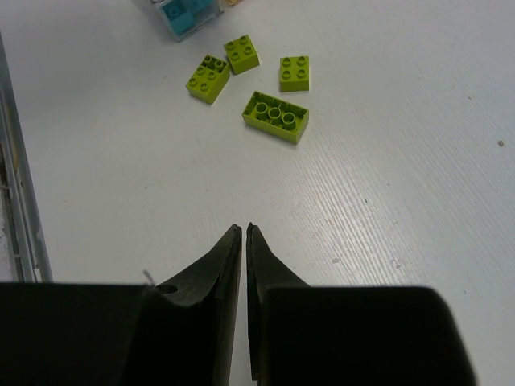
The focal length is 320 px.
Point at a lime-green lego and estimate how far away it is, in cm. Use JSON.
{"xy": [267, 112], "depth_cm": 33.7}
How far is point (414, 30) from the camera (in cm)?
35.2
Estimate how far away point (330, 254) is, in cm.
30.3
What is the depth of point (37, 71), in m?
0.43
